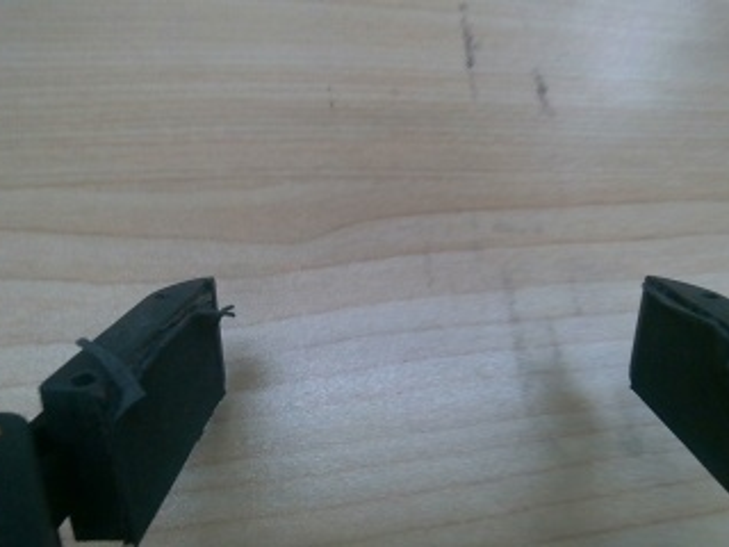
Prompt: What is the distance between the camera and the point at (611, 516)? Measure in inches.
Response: 4.3 inches from the camera.

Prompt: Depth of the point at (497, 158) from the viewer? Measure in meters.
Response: I'd estimate 0.144 meters.

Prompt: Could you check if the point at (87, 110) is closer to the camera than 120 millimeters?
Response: nope

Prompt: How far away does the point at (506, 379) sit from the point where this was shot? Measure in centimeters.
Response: About 11.8 centimeters from the camera.

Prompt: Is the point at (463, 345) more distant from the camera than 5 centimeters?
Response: yep

